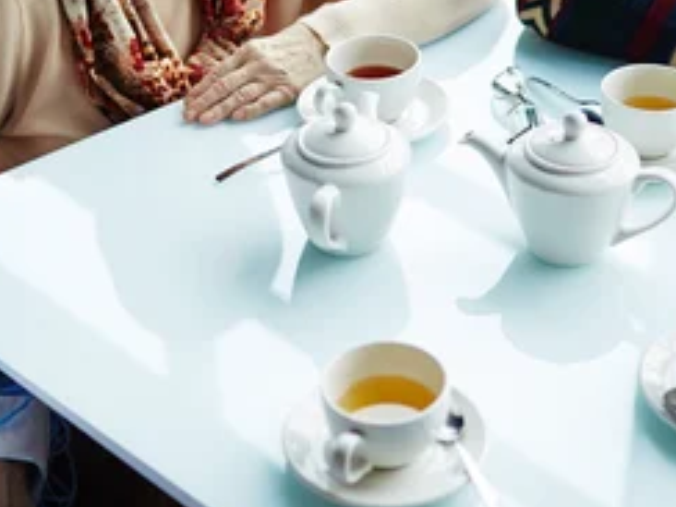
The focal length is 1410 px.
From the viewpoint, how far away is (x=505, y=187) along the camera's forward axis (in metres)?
1.46

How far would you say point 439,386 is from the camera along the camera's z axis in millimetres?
1249

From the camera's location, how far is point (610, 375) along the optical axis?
133 centimetres

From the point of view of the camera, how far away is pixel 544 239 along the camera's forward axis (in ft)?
4.74

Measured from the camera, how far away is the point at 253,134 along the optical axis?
5.66 ft

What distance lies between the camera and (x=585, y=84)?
1.75 meters

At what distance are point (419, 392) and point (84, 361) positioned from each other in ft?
1.15

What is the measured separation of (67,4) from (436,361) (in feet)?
2.63

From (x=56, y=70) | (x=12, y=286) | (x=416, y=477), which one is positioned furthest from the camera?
(x=56, y=70)

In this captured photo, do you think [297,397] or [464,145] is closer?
[297,397]

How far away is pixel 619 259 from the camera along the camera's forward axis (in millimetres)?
1483

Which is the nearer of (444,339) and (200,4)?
(444,339)

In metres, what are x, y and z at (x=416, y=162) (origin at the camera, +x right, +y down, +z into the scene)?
(0.09, -0.11, 1.66)

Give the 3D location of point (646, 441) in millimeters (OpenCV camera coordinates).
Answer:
(275, 167, 1261)

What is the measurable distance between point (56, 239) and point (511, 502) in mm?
625

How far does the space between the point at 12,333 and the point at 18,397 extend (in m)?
0.09

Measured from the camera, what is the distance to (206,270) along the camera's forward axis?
4.94ft

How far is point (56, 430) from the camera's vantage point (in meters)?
1.60

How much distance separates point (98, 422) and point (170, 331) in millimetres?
140

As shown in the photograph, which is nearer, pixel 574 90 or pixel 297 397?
pixel 297 397

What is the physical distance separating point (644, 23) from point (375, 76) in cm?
34

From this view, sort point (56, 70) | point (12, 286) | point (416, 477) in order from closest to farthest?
point (416, 477), point (12, 286), point (56, 70)

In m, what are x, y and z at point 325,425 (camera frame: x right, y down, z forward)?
(-0.01, 0.15, 1.28)
